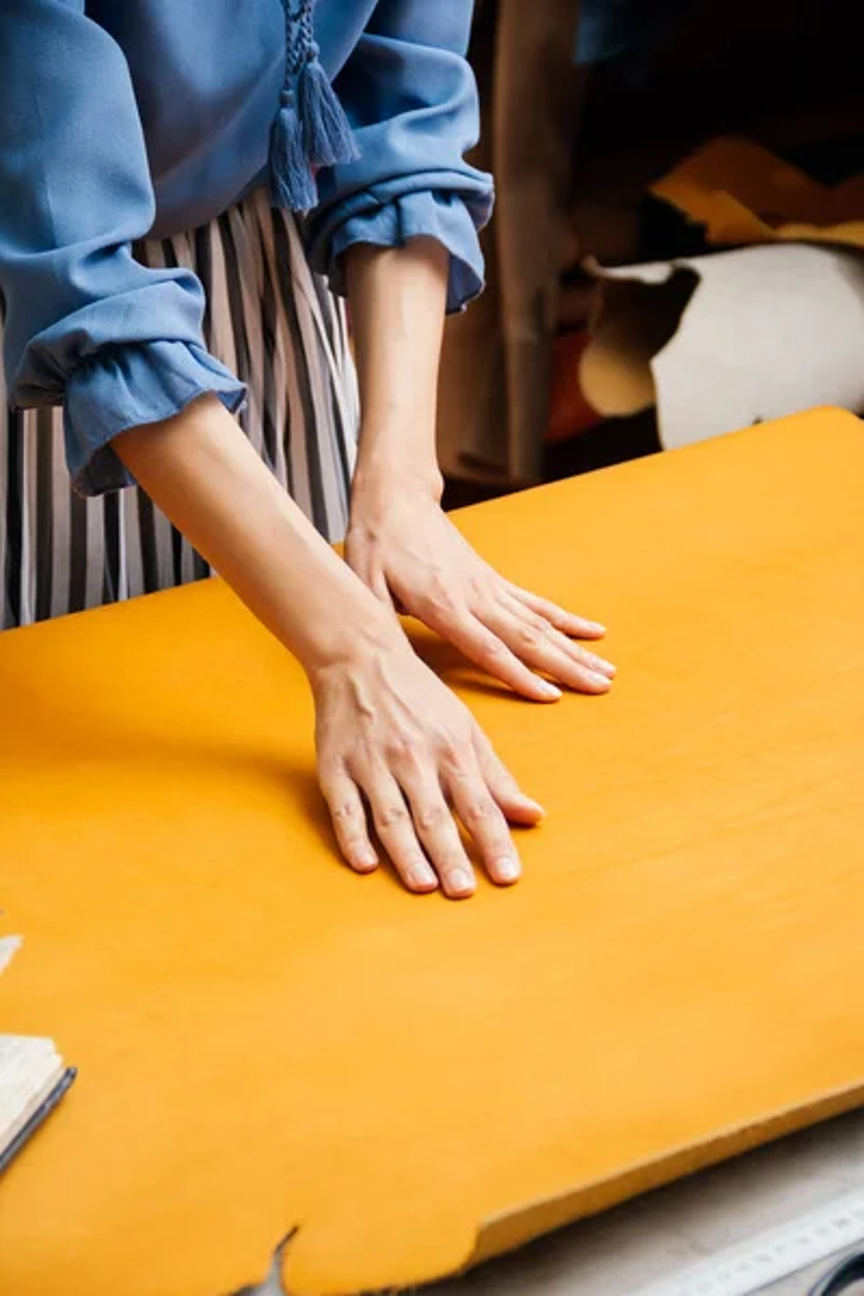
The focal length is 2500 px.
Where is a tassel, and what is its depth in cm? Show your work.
Pixel: (290, 160)
Edges: (284, 91), (294, 210)
Span in the image = sqrt((294 - 284)^2 + (210 - 91)^2) = 119 px
Actual span ≈ 8.3 cm
Depth = focal length * actual span / span in the image = 2500 * 8.3 / 119 = 174.4 cm
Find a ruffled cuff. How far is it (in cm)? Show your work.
Pixel: (135, 402)
Edges: (68, 448), (206, 353)
Span in the image = sqrt((206 - 68)^2 + (448 - 353)^2) = 168 px
Actual span ≈ 10.6 cm
Depth = focal length * actual span / span in the image = 2500 * 10.6 / 168 = 157.7 cm
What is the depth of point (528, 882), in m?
1.51
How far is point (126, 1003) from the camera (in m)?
1.42
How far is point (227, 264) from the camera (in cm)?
189.2
